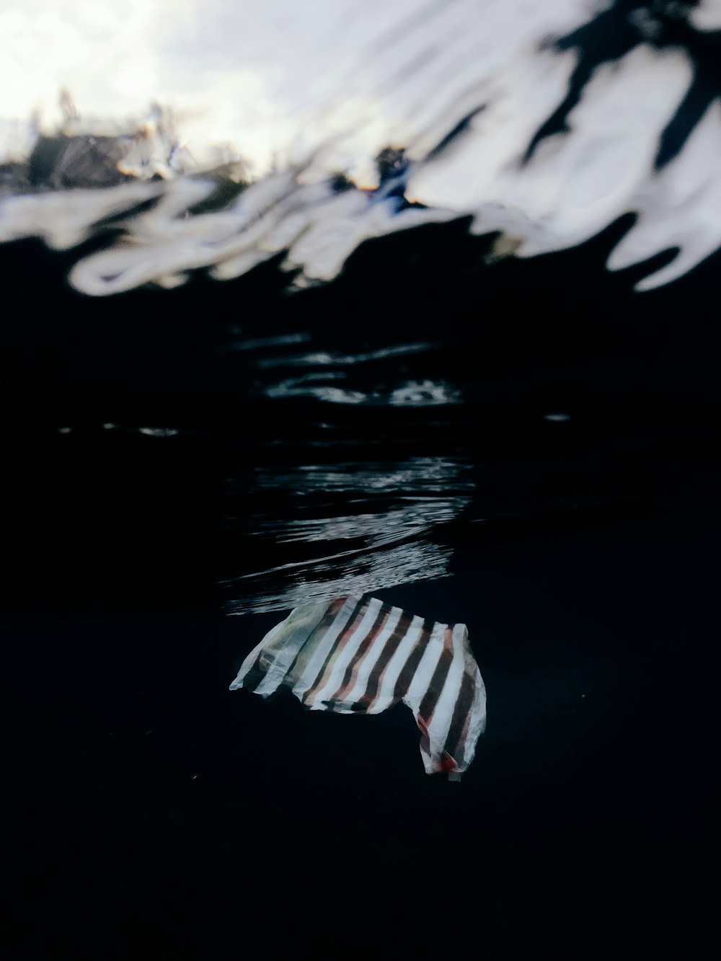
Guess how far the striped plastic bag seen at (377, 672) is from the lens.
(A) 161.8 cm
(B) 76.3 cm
B
